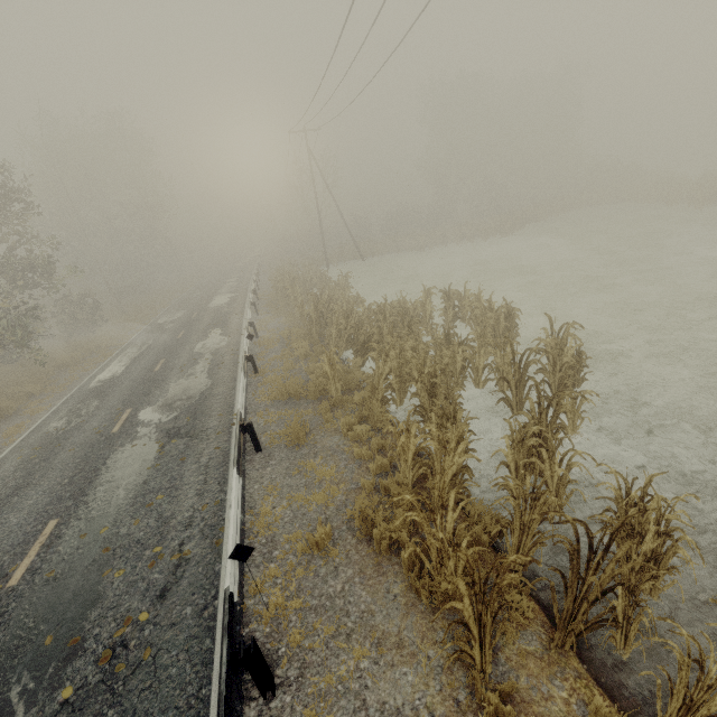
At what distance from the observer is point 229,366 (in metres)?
14.2

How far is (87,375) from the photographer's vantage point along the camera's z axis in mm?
17500

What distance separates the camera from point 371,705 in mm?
3916

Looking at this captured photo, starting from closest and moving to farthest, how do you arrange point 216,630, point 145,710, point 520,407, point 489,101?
point 145,710 < point 216,630 < point 520,407 < point 489,101

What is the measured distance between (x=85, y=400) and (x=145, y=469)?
7.64 m

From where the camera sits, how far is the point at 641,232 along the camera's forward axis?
2436 cm

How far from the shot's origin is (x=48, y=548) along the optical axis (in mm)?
6711

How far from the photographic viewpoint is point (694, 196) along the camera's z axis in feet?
89.1

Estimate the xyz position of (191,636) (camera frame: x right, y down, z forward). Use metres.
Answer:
(-2.24, 3.72, 4.79)

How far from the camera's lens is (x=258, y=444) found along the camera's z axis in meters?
8.55

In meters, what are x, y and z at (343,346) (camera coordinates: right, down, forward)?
(-0.59, -0.46, 13.93)

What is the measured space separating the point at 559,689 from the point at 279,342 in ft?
47.9

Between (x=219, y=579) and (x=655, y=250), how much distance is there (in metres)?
24.9

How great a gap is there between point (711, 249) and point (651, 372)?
14.1 metres

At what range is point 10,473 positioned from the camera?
32.0 ft

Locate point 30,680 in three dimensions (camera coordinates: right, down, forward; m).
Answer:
(-4.20, 4.12, 4.59)

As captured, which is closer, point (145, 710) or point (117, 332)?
point (145, 710)

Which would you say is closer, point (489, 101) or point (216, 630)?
point (216, 630)

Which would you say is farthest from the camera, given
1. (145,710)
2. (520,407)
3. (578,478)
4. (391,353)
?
(391,353)

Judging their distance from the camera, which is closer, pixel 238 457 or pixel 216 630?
pixel 216 630

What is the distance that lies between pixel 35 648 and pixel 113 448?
17.9 ft
